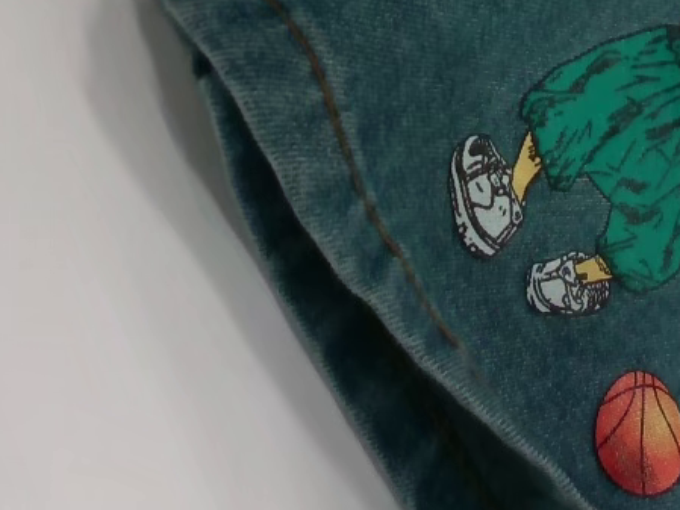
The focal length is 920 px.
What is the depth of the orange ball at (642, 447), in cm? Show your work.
Actual span ≈ 2.7 cm
Opposite edges: (642, 371), (642, 497)
Span in the image = 497 − 371 = 126 px
Depth = focal length × actual span ÷ span in the image = 920 × 2.7 ÷ 126 = 19.7 cm
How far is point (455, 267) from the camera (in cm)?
18.9
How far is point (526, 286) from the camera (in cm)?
19.9
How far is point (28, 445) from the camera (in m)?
0.143
